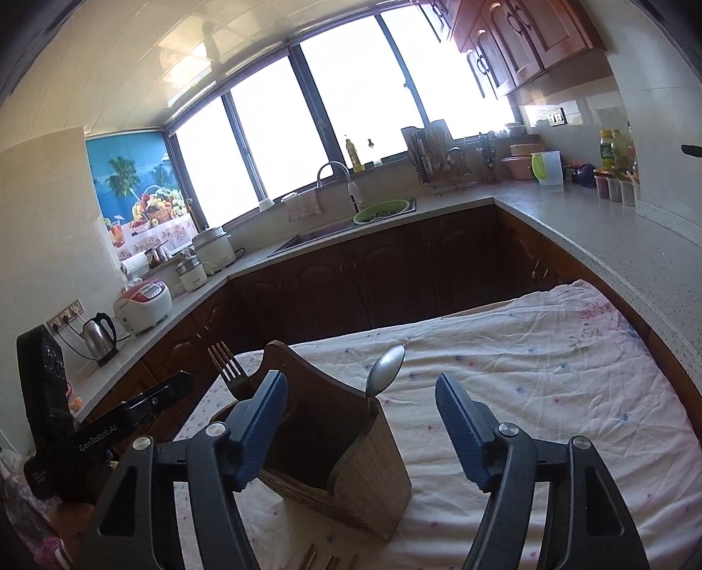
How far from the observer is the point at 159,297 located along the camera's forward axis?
106.8cm

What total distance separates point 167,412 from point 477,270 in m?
1.491

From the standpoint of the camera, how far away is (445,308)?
1.264 meters

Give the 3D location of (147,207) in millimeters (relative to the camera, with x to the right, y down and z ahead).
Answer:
(-1553, -622, 1622)

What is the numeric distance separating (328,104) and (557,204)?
159.5cm

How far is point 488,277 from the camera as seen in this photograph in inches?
44.93

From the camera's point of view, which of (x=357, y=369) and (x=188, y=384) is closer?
(x=188, y=384)

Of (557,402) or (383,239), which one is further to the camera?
(383,239)

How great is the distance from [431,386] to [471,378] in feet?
0.179

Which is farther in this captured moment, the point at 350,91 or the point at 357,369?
the point at 350,91

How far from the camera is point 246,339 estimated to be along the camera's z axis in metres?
1.483

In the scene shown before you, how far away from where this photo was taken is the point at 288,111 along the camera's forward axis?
1685 millimetres

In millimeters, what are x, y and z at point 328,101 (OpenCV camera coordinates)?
(-161, -1280, 1603)

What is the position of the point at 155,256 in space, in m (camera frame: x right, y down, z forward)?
(-1.333, -0.215, 1.524)

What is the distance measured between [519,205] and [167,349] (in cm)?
146.8

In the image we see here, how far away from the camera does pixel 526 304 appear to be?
38.8cm

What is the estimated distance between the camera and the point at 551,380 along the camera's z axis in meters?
0.248

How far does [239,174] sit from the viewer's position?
1953 mm

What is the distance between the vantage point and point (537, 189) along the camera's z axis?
0.904 m

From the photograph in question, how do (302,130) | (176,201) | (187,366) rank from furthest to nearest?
(176,201), (302,130), (187,366)

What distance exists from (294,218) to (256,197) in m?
0.494

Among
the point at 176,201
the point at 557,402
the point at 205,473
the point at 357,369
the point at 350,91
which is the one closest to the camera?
the point at 205,473

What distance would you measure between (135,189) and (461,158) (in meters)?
2.212
